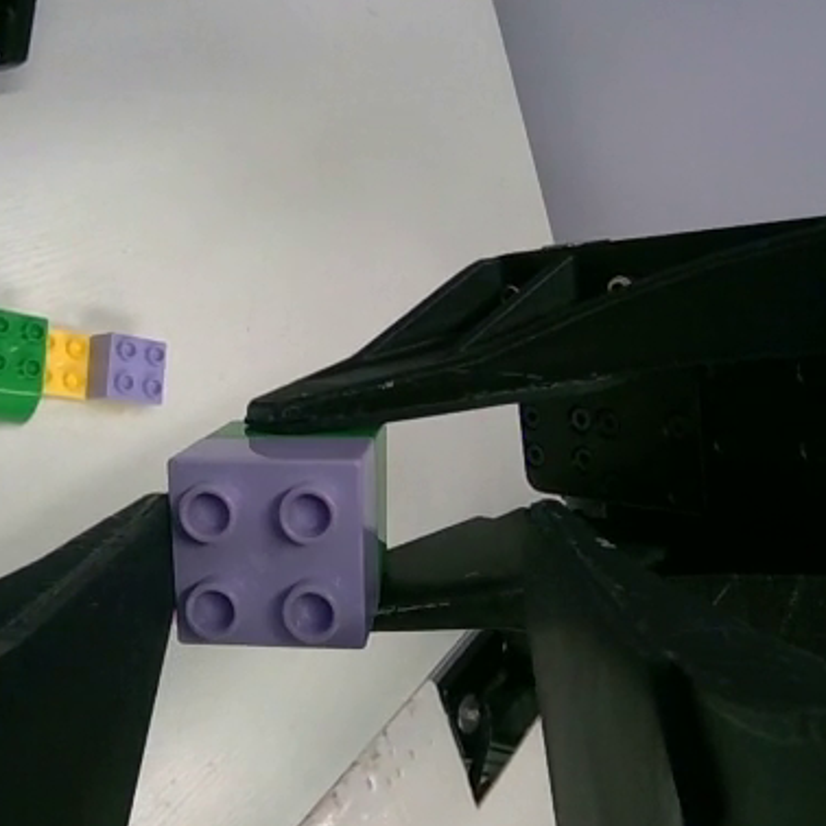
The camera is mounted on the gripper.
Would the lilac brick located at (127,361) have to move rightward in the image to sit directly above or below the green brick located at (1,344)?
no
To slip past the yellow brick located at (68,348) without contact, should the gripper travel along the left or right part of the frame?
right
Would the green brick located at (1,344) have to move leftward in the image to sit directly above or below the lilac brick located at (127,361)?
no
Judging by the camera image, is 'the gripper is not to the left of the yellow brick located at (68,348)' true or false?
true
